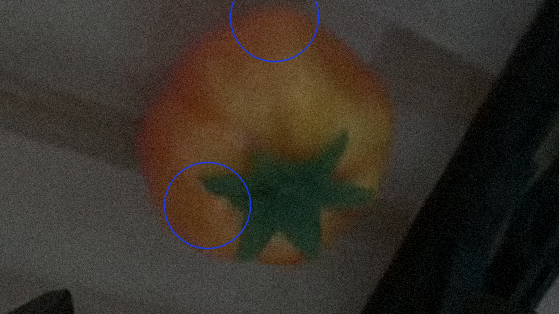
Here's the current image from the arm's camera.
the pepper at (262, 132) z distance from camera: 16.7 cm
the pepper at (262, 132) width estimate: 7.8 cm
